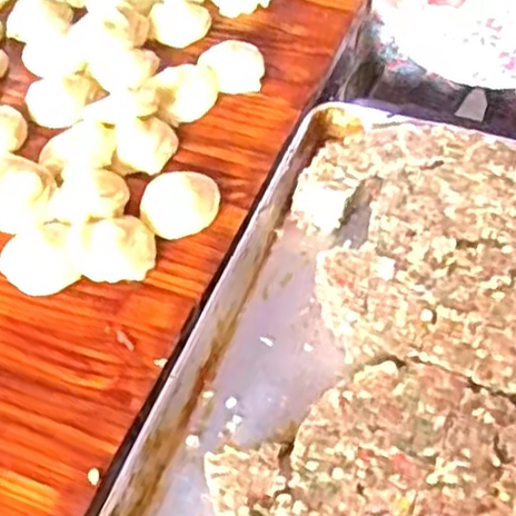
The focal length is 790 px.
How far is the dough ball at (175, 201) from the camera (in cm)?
80.7
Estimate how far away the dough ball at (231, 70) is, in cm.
94.1
